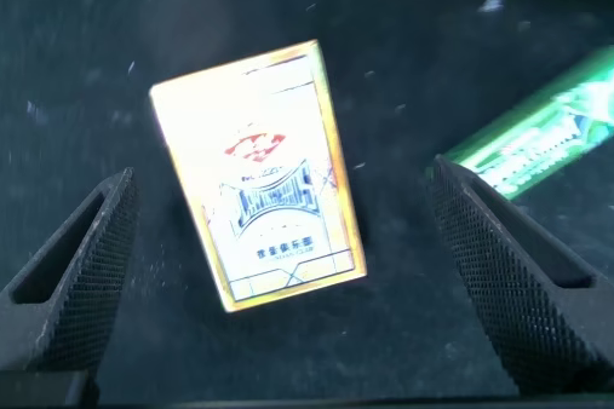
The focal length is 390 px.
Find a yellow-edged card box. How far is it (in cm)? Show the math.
Position in the image: (259, 172)
Edge pixels: (232, 63), (295, 294)
Apparent size = sqrt((295 - 232)^2 + (294 - 63)^2) = 239 px
True size: about 9.5 cm
Distance = focal length * true size / apparent size = 390 * 9.5 / 239 = 15.5 cm
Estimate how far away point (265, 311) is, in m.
0.183
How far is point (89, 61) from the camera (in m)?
0.151
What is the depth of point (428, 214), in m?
0.173
